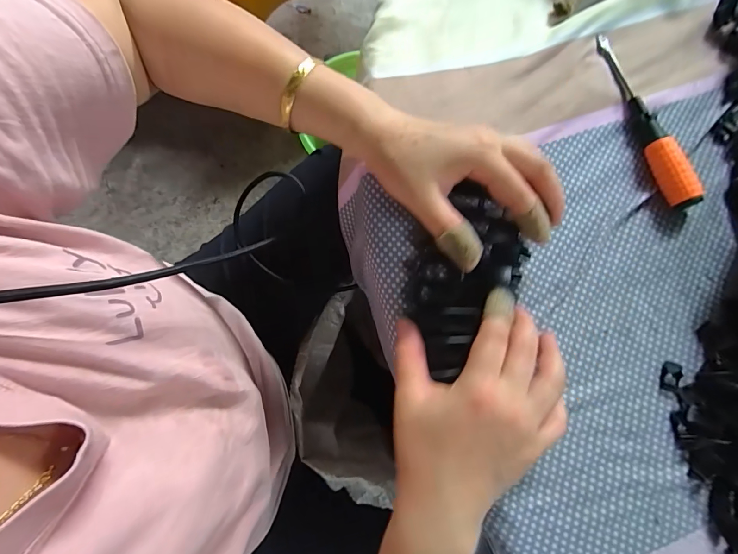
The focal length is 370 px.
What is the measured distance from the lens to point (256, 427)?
298 millimetres

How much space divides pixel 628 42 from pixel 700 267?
0.651 feet

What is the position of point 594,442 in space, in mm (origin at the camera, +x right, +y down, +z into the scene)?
(158, 116, 260)

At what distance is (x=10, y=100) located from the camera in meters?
0.189

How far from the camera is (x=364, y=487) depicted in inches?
17.63

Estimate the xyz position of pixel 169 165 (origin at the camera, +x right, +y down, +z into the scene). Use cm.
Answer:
(-62.2, -34.9, 115.5)

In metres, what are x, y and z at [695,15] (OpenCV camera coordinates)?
(0.287, -0.230, 0.325)

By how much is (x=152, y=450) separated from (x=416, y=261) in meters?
0.212

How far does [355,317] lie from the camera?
0.631 meters

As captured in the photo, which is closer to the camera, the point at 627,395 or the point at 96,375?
the point at 96,375

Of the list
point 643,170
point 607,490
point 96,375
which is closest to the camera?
point 96,375

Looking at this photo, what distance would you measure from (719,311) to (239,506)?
380mm

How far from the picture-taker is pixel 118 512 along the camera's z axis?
0.622ft

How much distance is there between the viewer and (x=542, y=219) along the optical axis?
0.760 ft

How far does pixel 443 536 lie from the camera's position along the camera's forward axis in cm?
19.9

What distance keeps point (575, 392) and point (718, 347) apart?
0.362 feet

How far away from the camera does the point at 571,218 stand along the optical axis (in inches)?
11.41

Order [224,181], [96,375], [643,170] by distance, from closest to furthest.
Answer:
[96,375] → [643,170] → [224,181]

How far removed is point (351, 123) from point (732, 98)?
31.7 cm

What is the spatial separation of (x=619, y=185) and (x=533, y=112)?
0.090 meters

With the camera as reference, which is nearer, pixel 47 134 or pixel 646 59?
pixel 47 134

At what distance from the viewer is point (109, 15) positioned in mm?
237
